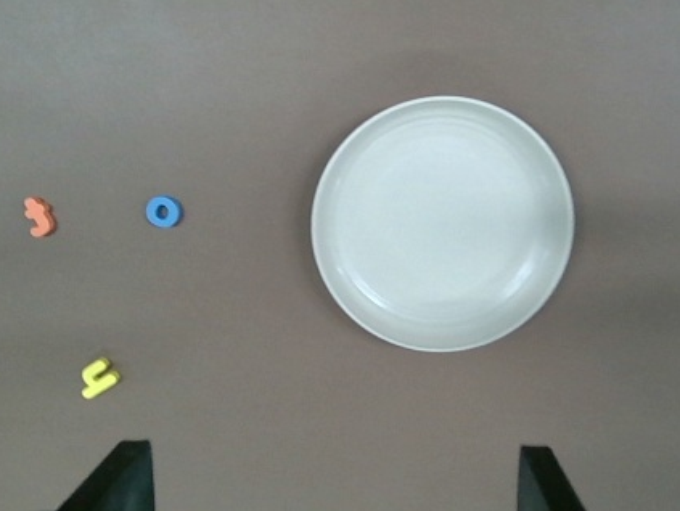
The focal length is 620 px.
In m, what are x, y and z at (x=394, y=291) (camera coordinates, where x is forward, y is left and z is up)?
(0.501, -0.044, -0.029)

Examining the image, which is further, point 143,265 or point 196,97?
point 143,265

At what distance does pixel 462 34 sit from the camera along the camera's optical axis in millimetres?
455

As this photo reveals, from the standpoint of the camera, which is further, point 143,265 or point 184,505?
point 184,505

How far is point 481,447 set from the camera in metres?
0.53

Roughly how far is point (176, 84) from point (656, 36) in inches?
14.43

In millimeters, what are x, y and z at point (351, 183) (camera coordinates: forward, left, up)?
(479, -9, 55)

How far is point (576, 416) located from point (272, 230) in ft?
0.98

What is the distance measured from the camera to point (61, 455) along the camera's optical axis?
56.6cm

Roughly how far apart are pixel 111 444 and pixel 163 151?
26.2 cm

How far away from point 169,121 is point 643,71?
0.37m

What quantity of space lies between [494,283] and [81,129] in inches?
13.68

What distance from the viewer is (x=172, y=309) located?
52.5cm

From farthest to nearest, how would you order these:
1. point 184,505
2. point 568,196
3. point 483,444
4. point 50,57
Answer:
point 184,505 → point 483,444 → point 50,57 → point 568,196

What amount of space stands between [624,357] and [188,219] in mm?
375

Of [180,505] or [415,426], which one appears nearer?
[415,426]

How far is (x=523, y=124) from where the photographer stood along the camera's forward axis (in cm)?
44.4

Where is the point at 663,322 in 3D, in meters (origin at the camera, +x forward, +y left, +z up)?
(0.496, -0.266, -0.055)

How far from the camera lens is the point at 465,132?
18.33 inches

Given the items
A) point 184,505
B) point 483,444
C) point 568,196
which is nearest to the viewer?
point 568,196

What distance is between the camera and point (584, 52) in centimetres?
45.2

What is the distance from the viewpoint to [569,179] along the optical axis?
1.555 feet

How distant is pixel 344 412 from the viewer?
0.54 meters
